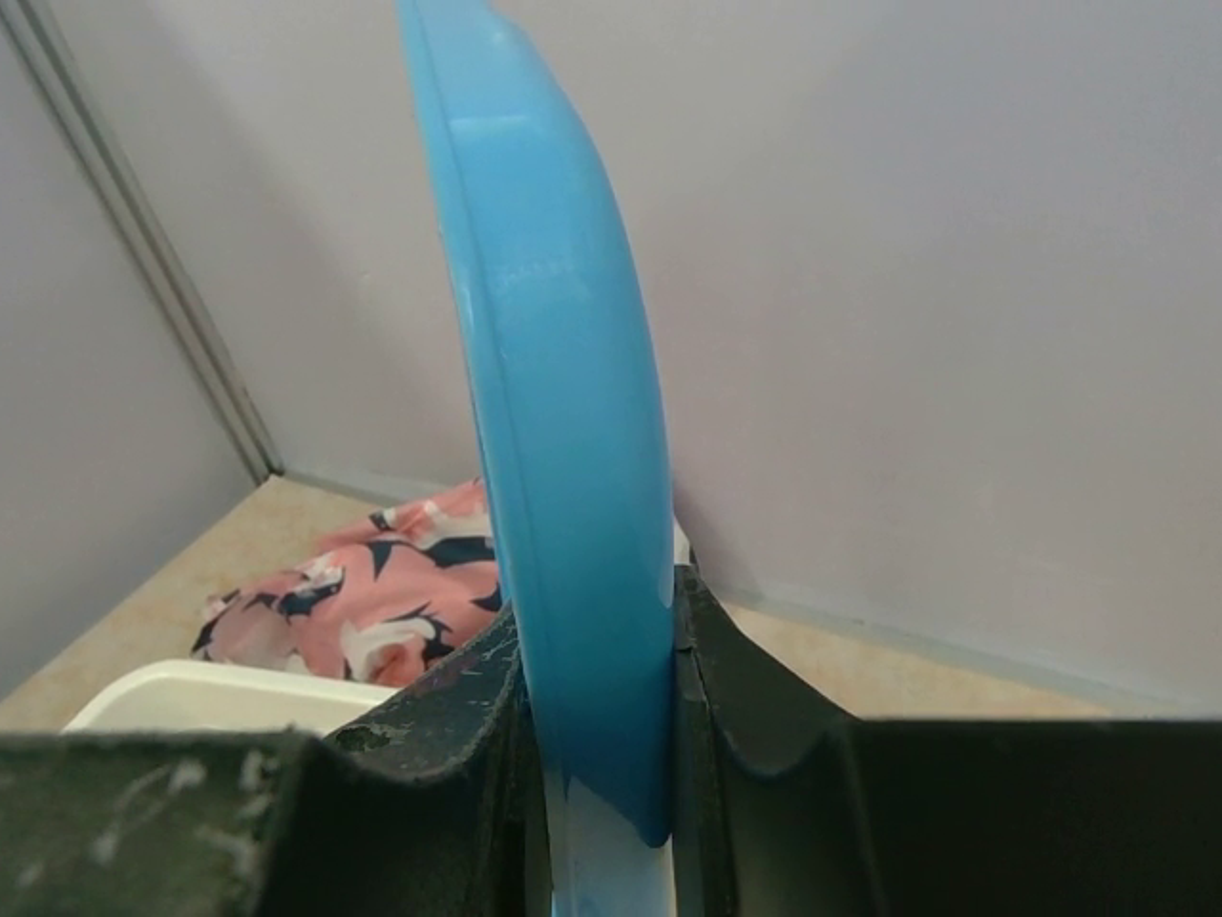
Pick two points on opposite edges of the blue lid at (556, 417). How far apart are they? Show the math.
Actual size ≈ 2.0 cm
Edges: (477, 432), (659, 398)
Size in the image = √((659 - 477)² + (432 - 398)²) = 185 px
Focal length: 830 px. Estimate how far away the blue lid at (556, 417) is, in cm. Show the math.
Depth = focal length · actual size / size in the image = 830 · 2.0 / 185 = 9.0 cm
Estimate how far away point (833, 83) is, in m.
0.455
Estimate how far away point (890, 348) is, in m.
0.537
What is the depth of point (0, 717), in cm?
71.5
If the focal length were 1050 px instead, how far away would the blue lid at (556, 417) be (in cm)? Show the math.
Depth = focal length · actual size / size in the image = 1050 · 2.0 / 185 = 11.4 cm
